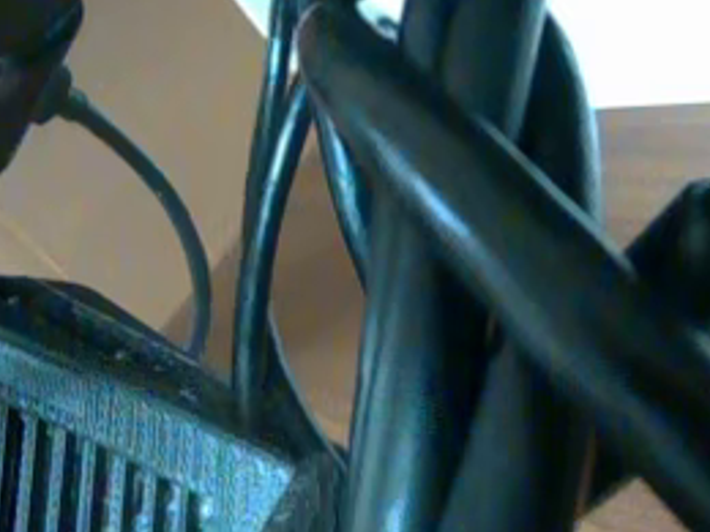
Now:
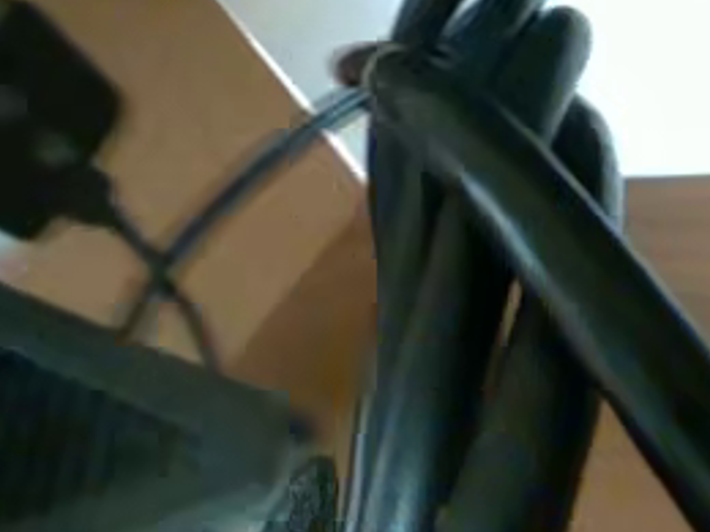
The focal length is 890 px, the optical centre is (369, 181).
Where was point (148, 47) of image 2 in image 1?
out of view
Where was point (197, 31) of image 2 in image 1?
out of view
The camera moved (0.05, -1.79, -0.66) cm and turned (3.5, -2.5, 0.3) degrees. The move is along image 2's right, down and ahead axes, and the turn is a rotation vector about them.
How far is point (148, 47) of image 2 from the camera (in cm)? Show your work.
Match in image 1: out of view, so can't triangulate
Depth: about 104.5 cm
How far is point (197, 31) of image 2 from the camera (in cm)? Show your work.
Match in image 1: out of view, so can't triangulate
Depth: about 109.2 cm
